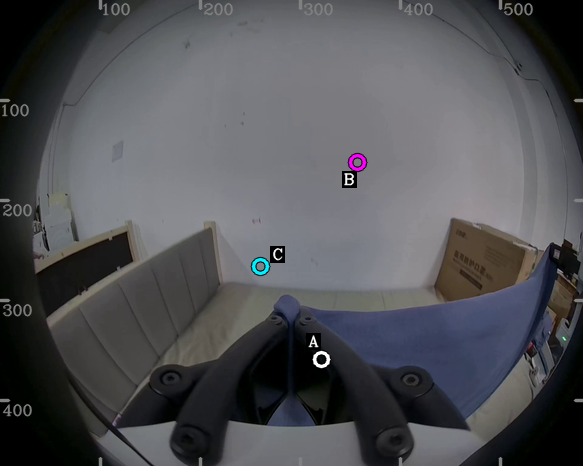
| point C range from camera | 101.5 centimetres. |
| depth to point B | 80.3 centimetres. |
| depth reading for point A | 6.2 centimetres. |
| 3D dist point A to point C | 98.5 centimetres. |
